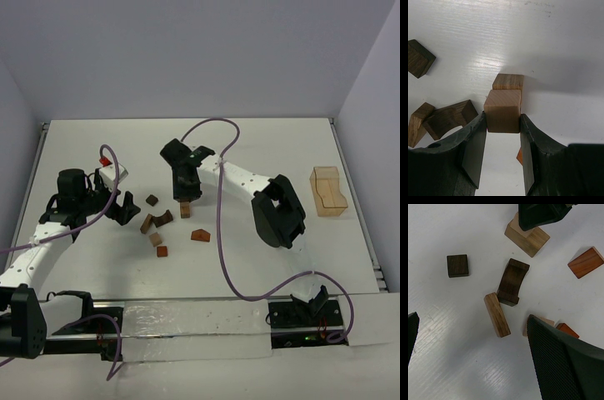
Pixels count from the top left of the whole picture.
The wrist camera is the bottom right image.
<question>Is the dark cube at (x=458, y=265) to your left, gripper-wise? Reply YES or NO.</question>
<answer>YES</answer>
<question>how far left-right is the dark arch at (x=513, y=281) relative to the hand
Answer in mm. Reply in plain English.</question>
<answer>The lateral offset of the dark arch at (x=513, y=281) from the gripper fingertips is 54 mm to the right.</answer>
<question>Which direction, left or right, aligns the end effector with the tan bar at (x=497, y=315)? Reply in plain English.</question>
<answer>The lateral correction needed for the tan bar at (x=497, y=315) is to the right.</answer>
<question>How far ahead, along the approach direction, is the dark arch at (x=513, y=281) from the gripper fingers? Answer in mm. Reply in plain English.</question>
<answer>The forward distance from the fingertips along the gripper's axis to the dark arch at (x=513, y=281) is 110 mm.</answer>
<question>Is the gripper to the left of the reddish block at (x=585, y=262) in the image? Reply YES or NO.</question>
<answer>YES</answer>
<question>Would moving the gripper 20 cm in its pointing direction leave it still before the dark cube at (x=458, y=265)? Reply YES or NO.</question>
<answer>NO</answer>
